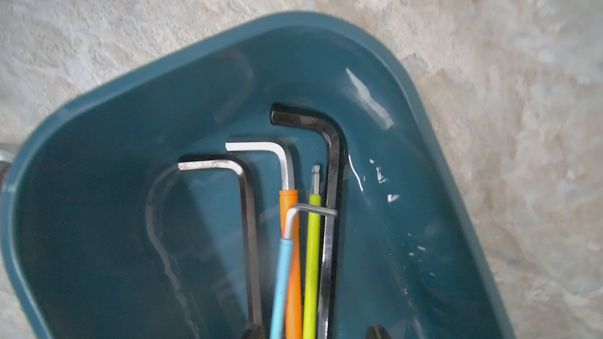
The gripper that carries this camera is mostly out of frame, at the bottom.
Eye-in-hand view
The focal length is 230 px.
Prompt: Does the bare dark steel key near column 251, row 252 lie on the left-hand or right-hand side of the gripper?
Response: left

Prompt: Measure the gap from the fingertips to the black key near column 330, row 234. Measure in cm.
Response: 6.4

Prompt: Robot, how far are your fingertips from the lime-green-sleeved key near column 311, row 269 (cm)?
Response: 5.5

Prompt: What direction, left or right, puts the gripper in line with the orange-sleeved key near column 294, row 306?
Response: left

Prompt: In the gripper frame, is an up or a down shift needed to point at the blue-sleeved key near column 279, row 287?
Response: down

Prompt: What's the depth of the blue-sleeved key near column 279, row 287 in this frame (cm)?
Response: 14.5

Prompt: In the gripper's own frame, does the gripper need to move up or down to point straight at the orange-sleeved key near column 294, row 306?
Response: down

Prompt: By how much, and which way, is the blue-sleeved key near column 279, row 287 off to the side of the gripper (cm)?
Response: left by 2.3

